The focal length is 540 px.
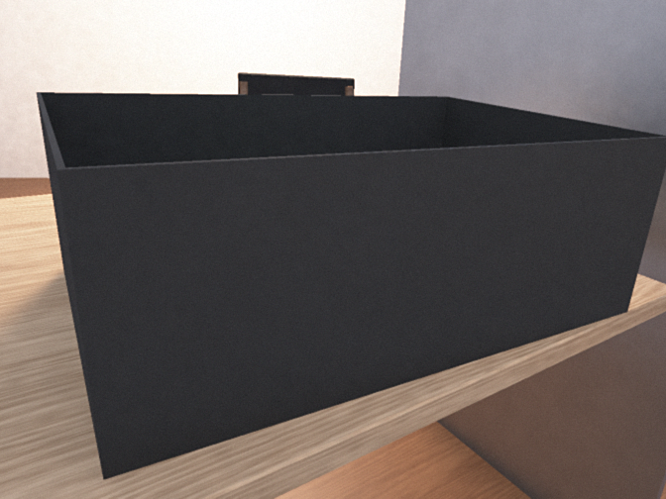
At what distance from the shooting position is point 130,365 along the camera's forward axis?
0.365m

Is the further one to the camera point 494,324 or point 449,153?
point 494,324

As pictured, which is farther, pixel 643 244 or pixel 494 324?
pixel 643 244

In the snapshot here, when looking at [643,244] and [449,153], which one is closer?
[449,153]

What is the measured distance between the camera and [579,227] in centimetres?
54.5

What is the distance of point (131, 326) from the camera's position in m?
0.356

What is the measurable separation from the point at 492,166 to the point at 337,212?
153mm

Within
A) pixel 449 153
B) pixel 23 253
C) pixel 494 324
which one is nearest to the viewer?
pixel 449 153

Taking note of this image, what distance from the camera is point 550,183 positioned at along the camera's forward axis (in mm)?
501

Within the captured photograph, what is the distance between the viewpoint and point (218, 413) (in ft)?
1.351

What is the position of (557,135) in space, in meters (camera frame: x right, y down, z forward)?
(0.304, -0.155, 0.705)

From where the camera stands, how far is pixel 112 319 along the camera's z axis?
13.74 inches

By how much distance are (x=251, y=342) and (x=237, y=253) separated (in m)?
0.073

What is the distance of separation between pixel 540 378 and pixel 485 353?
697mm

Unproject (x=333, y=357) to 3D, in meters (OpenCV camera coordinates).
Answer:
(0.001, 0.090, 0.447)

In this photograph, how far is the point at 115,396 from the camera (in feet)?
1.207

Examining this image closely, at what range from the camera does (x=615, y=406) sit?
1002mm

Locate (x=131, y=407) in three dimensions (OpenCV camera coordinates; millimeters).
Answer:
(-137, 108, 376)

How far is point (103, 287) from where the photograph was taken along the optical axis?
34.0 centimetres

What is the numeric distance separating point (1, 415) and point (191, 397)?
172 millimetres

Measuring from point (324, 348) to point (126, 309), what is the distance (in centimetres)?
15.8

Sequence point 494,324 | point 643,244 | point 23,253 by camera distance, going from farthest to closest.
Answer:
point 23,253 → point 643,244 → point 494,324

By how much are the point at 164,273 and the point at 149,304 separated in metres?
0.023
